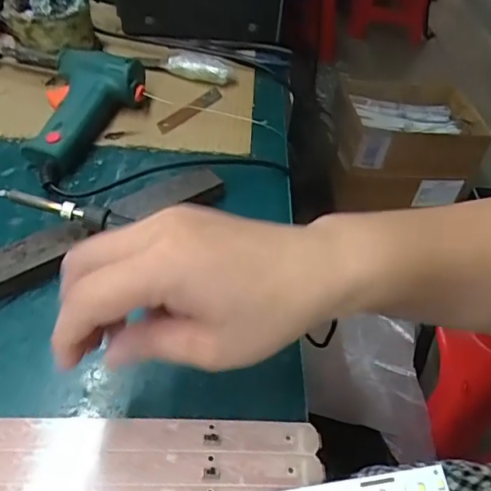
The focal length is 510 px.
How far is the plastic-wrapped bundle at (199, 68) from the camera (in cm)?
54.0
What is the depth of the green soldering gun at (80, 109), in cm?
46.0
